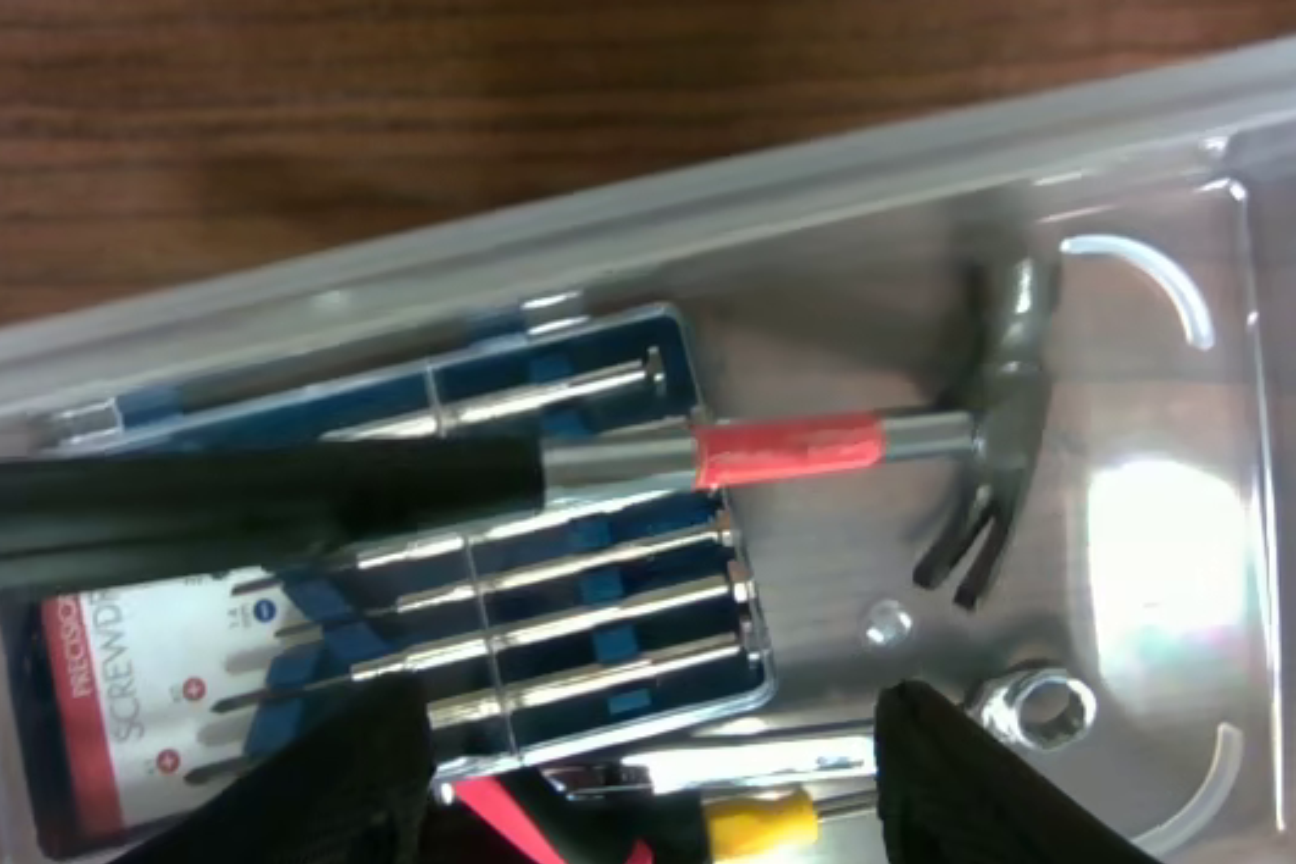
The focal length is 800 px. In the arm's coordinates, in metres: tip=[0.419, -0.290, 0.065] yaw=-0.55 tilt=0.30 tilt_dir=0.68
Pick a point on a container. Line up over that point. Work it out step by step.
Container: at (1214, 181)
Spot straight below the gripper: (627, 589)
Offset right in the image ~ 0.117 m
Offset up in the image ~ 0.073 m
Image right, in the arm's axes = (cos(yaw), sin(yaw)) = (cos(-0.55), sin(-0.55)) = (0.853, -0.523)
Image up, in the arm's axes = (-sin(yaw), cos(yaw)) = (0.523, 0.853)
Move = offset right * image right + offset up * image up = 0.117 * (0.853, -0.523) + 0.073 * (0.523, 0.853) = (0.138, 0.001) m
Target = tip + move = (0.419, -0.290) + (0.138, 0.001) = (0.557, -0.289) m
Distance to move = sqrt(0.138**2 + 0.001**2) = 0.138 m
Lined up to begin with (within 0.02 m)? 0.138 >= 0.02, so no
